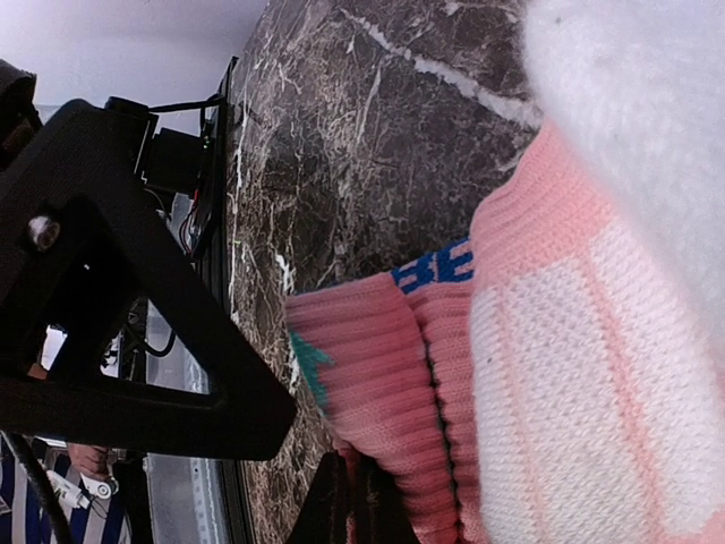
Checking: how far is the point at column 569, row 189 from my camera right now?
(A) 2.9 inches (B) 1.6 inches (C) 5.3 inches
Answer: A
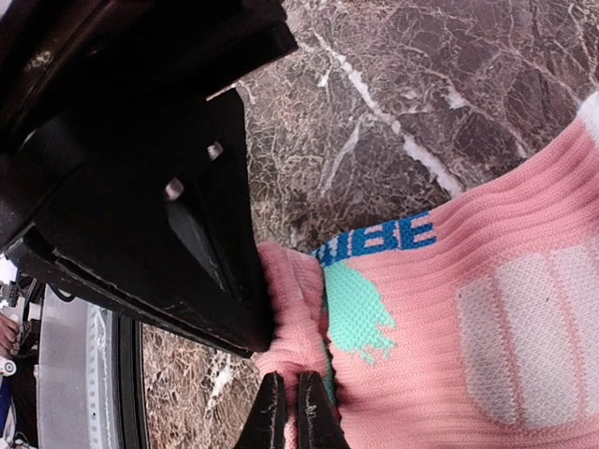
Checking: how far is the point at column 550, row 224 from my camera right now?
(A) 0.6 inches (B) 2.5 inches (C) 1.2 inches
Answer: B
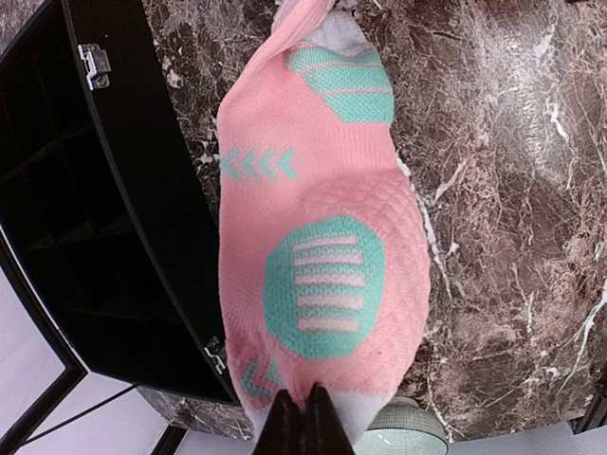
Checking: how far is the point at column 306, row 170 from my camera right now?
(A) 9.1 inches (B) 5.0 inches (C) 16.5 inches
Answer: B
